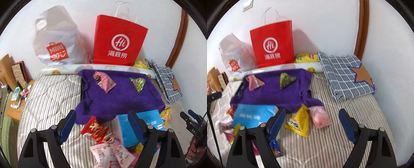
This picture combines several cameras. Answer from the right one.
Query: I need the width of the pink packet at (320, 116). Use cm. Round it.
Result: 5
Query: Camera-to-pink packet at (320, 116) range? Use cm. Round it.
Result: 21
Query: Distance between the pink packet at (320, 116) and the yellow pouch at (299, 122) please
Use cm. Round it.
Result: 6
